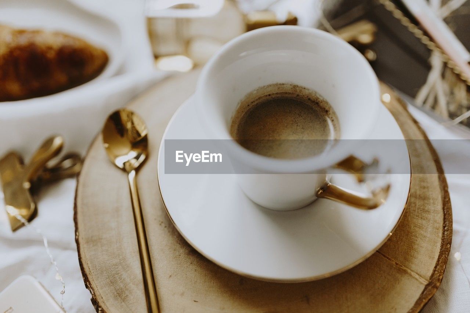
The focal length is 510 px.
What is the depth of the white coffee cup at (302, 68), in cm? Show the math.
Edges: (287, 25), (287, 210)
Actual size across the line of sight ≈ 8.9 cm
Size in the image = 210 − 25 = 185 px
Depth = focal length × actual size ÷ size in the image = 510 × 8.9 ÷ 185 = 24.5 cm
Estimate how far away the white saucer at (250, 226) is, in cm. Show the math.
Edges: (157, 154), (388, 237)
Actual size across the line of sight ≈ 12.3 cm
Size in the image = √((388 − 157)² + (237 − 154)²) = 245 px
Depth = focal length × actual size ÷ size in the image = 510 × 12.3 ÷ 245 = 25.6 cm
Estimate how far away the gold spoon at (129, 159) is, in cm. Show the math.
Edges: (133, 110), (147, 311)
Actual size across the line of sight ≈ 11.9 cm
Size in the image = √((147 − 133)² + (311 − 110)²) = 201 px
Depth = focal length × actual size ÷ size in the image = 510 × 11.9 ÷ 201 = 30.2 cm
